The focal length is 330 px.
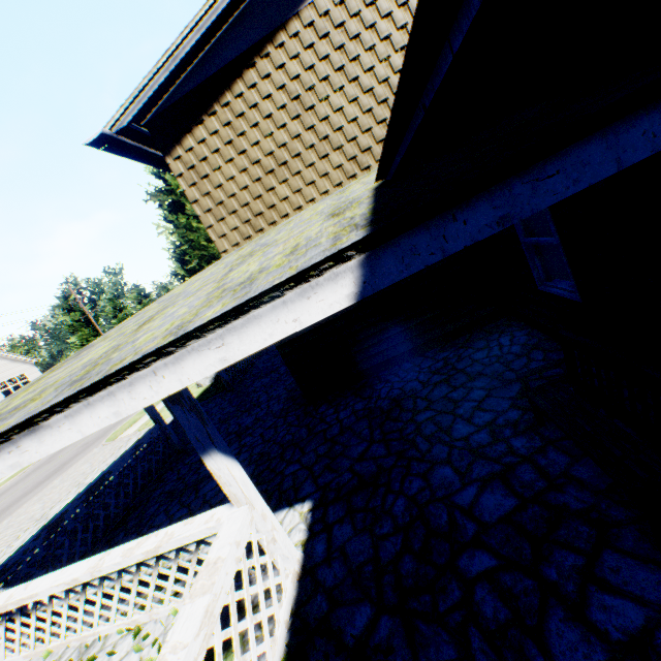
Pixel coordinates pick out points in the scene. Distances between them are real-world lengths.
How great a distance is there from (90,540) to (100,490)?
962mm

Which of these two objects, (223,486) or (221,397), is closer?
(223,486)

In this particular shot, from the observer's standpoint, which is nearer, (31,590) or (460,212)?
(460,212)

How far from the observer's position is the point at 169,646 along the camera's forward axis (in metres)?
2.37

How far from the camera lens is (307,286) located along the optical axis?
2.23 metres

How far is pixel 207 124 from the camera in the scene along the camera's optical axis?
6.63 meters

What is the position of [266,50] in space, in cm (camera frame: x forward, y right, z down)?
(619, -119, -525)

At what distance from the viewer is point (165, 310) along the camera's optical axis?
413cm

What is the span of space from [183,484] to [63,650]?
3110mm

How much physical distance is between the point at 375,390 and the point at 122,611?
5272 millimetres

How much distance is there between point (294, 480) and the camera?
18.0ft

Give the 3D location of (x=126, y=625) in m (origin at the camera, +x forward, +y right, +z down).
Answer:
(4.31, -2.66, 3.84)

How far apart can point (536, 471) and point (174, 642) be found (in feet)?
11.6

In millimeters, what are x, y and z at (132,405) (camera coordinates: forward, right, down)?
(2623, -1570, 594)

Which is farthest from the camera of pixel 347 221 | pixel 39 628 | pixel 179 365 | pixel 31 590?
pixel 39 628

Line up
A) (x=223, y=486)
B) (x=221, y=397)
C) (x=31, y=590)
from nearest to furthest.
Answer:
1. (x=223, y=486)
2. (x=31, y=590)
3. (x=221, y=397)

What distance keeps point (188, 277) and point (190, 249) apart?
1.67 meters

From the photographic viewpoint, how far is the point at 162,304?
5129 millimetres

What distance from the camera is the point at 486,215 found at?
2.01 metres

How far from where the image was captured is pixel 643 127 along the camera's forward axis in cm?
182

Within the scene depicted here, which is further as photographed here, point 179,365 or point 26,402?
point 26,402

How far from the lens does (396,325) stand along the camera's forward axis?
7.42m

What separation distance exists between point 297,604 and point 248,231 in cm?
637
